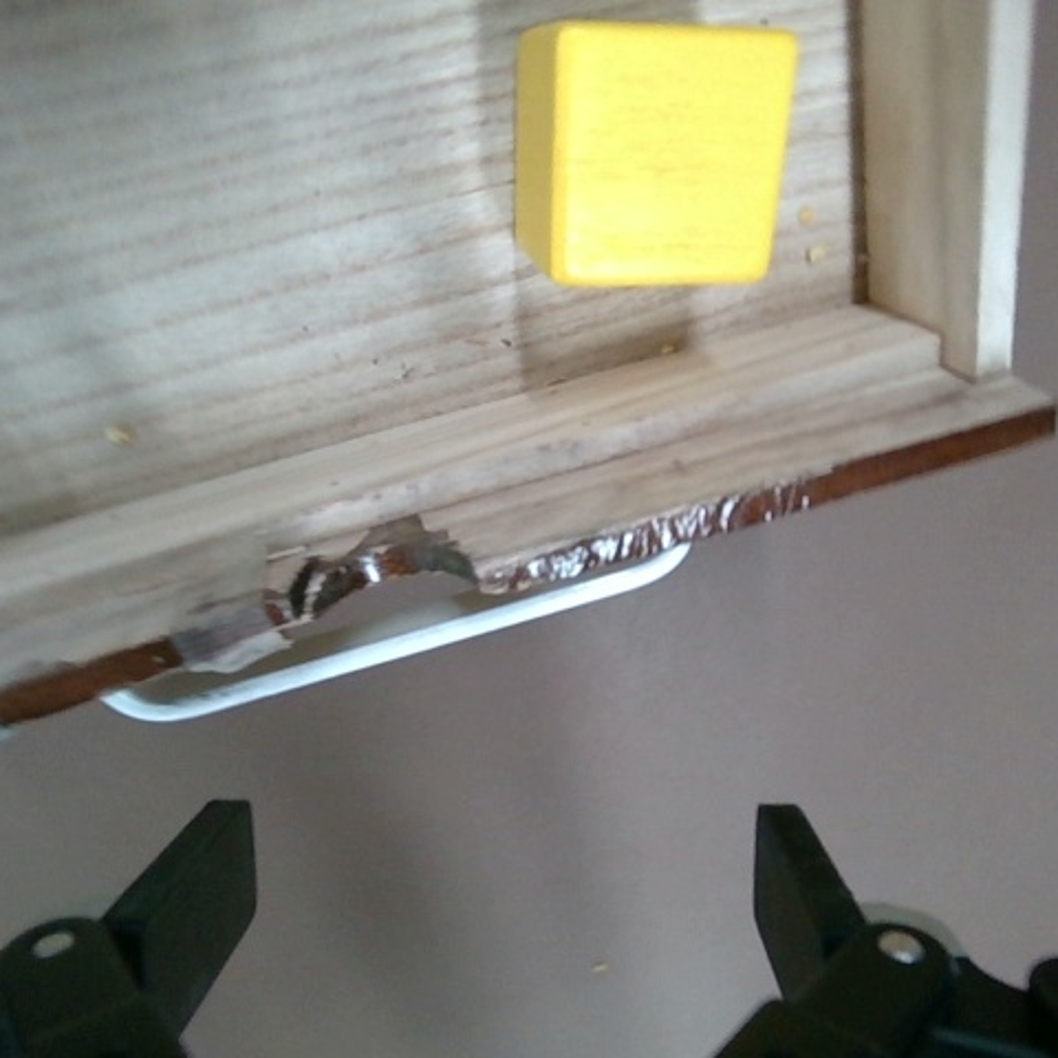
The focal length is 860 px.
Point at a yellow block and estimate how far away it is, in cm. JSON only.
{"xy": [653, 150], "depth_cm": 17.1}
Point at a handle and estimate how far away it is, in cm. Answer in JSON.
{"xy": [393, 651], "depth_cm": 23.9}
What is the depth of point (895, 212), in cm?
22.2
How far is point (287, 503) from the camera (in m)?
0.21
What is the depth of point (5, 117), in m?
0.19
